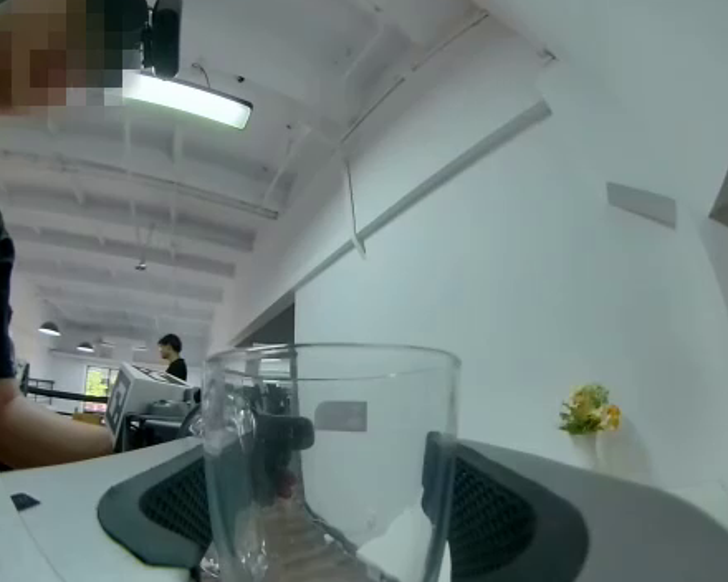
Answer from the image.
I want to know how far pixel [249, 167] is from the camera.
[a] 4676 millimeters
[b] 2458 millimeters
[b]
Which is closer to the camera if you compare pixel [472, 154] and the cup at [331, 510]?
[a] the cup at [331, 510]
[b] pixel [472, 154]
[a]
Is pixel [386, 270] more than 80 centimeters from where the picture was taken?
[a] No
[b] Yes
[b]
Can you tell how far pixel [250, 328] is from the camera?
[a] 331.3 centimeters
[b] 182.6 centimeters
[a]
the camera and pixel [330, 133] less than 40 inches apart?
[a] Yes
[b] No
[b]
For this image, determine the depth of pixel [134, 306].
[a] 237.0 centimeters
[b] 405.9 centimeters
[b]
